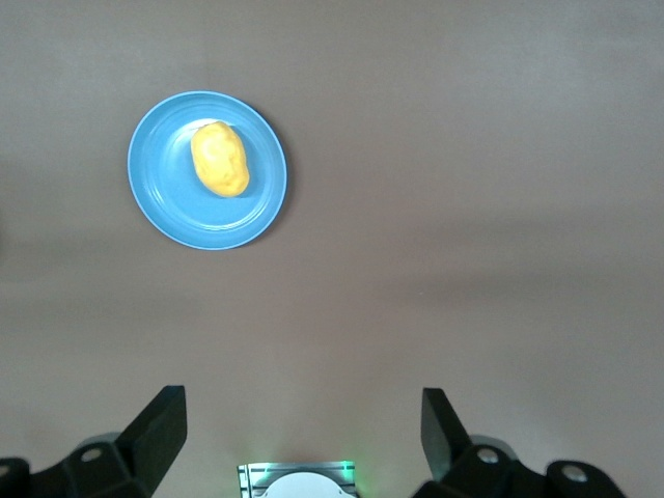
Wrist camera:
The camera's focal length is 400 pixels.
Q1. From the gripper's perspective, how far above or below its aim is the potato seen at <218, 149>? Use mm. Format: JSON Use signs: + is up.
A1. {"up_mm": 142}

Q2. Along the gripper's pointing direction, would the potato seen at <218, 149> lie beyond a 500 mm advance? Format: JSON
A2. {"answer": false}

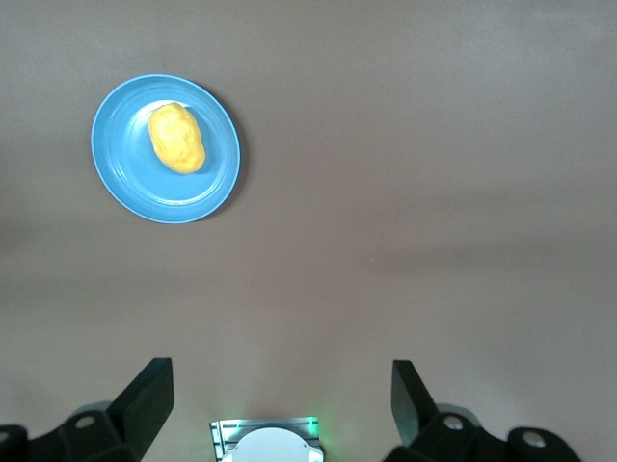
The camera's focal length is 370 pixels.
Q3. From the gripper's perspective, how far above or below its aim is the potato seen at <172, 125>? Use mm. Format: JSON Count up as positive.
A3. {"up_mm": 158}

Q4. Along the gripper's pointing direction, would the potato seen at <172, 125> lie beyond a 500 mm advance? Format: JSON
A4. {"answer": false}

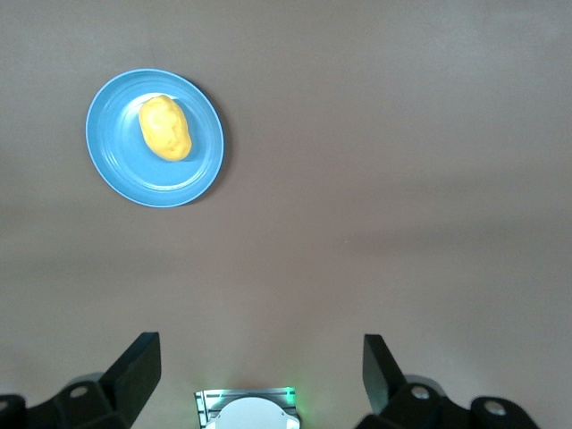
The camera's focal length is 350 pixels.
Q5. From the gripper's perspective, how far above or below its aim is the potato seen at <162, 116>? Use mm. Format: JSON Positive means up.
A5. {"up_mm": 158}

